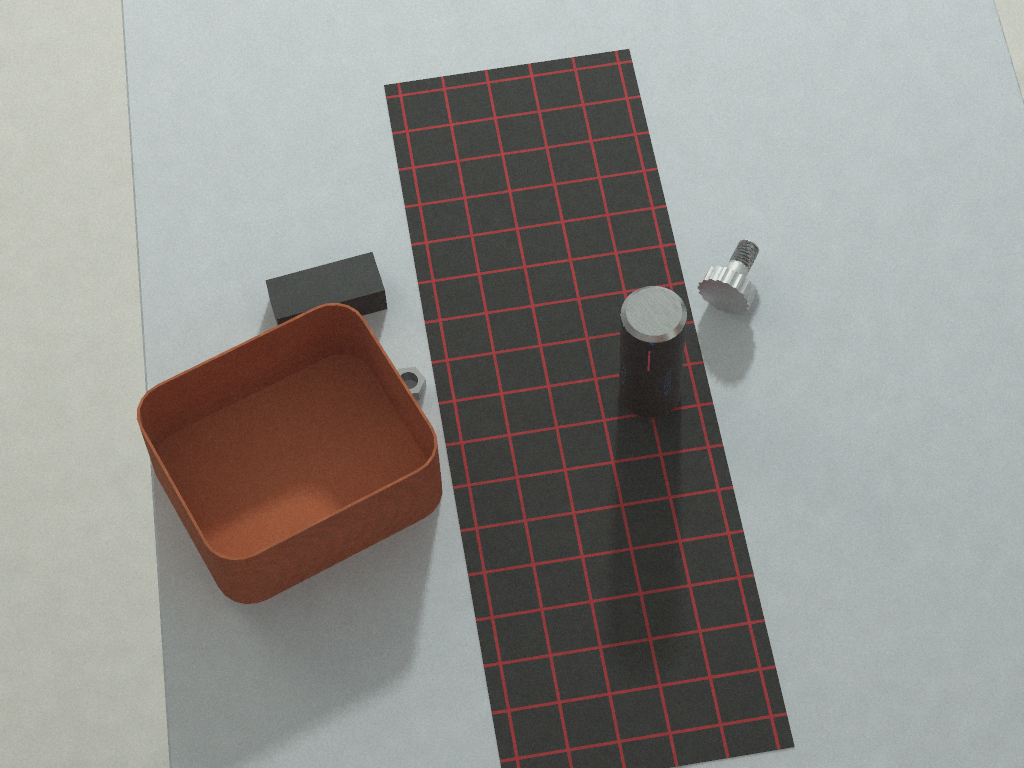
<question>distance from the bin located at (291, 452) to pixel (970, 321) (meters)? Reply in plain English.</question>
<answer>It's about 0.59 metres.</answer>
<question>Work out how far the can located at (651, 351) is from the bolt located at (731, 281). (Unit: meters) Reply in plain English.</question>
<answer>0.15 metres or so.</answer>
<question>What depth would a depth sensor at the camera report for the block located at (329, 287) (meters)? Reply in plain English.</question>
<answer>Its depth is about 2.04 metres.</answer>
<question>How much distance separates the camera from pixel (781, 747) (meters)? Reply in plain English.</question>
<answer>Around 1.86 metres.</answer>
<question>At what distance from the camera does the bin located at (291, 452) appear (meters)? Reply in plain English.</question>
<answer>Maybe 2.00 metres.</answer>
